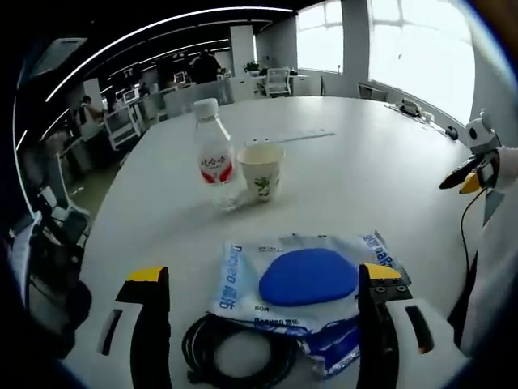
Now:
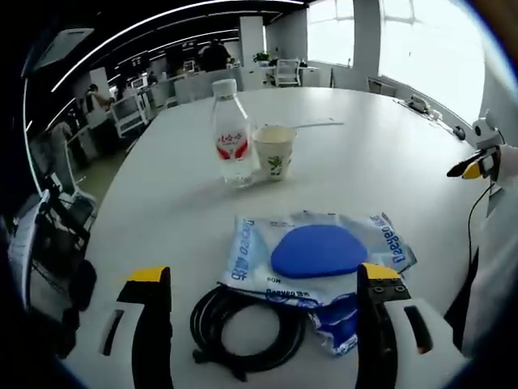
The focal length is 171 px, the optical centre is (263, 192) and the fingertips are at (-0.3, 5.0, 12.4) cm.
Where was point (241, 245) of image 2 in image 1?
[228, 273]
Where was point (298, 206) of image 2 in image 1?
[287, 228]
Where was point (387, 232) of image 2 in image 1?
[380, 253]
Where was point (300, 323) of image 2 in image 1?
[291, 348]
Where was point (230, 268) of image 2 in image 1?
[218, 297]
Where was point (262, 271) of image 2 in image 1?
[250, 299]
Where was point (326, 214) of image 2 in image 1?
[316, 236]
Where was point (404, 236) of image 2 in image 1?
[398, 256]
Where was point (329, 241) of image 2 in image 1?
[319, 266]
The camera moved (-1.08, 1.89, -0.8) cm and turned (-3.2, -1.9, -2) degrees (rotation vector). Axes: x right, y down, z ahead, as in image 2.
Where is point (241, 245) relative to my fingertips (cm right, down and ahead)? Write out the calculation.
Same point in image 1: (228, 273)
Lens distortion: too large to triangulate
Depth ≈ 18.3 cm
Right of the camera ≈ -2.5 cm
Down from the camera ≈ 5.8 cm
From the fingertips = (right, down, depth) - fingertips = (-2.5, 5.8, 18.3) - (-0.3, 5.0, 12.4) = (-2.2, 0.8, 5.9) cm
Between the fingers? no
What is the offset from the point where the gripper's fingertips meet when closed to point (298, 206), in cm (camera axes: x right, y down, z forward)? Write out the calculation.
Same point in image 1: (287, 228)
Lens distortion: too large to triangulate
Depth ≈ 26.2 cm
Right of the camera = (x - centre x) · depth / focal length = (298 - 263) · 26.2 / 171 = 5.4 cm
Down from the camera = (y - centre y) · depth / focal length = (206 - 192) · 26.2 / 171 = 2.1 cm
From the fingertips = (right, down, depth) - fingertips = (5.4, 2.1, 26.2) - (-0.3, 5.0, 12.4) = (5.7, -2.9, 13.8) cm
Between the fingers? no
